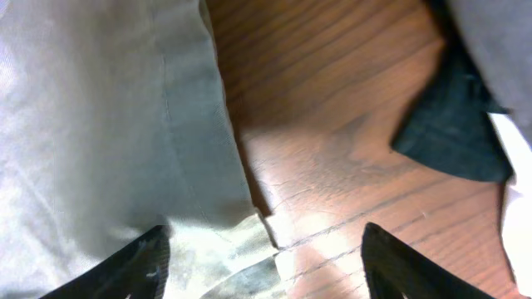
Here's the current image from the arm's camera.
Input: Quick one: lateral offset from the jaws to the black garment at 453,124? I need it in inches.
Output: Right 4 in.
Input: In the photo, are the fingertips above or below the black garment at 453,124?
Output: Below.
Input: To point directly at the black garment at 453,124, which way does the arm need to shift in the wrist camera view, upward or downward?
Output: Up.
